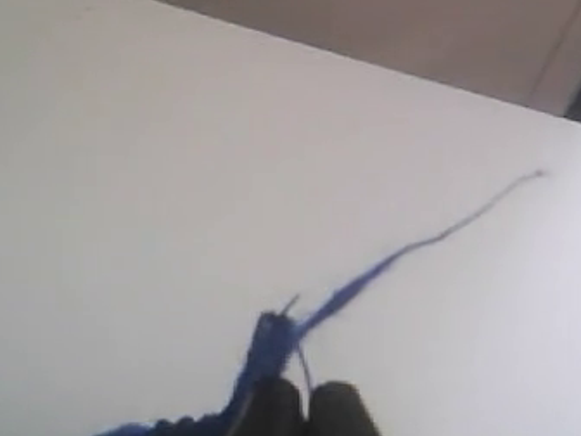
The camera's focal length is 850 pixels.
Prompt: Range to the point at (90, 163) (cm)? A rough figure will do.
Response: 66 cm.

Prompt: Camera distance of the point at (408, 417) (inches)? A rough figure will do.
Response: Close to 22 in.

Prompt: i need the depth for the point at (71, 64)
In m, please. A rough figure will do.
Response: Roughly 0.73 m from the viewpoint.

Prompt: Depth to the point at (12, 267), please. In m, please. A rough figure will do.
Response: It's 0.59 m away.

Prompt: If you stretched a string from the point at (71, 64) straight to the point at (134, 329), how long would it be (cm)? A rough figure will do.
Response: Somewhere around 27 cm.

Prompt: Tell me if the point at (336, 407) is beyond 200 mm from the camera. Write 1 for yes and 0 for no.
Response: 0

